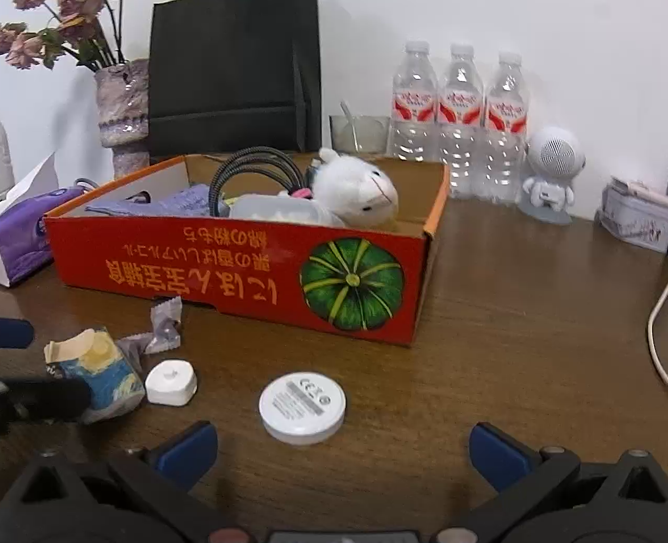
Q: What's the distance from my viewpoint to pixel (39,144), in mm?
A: 781 millimeters.
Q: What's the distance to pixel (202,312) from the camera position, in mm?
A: 261 millimeters.
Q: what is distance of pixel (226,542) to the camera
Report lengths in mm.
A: 49 millimeters.
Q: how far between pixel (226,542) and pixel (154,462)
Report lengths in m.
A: 0.047 meters.
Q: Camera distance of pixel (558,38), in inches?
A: 16.5 inches.
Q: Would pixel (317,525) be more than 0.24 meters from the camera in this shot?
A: No.
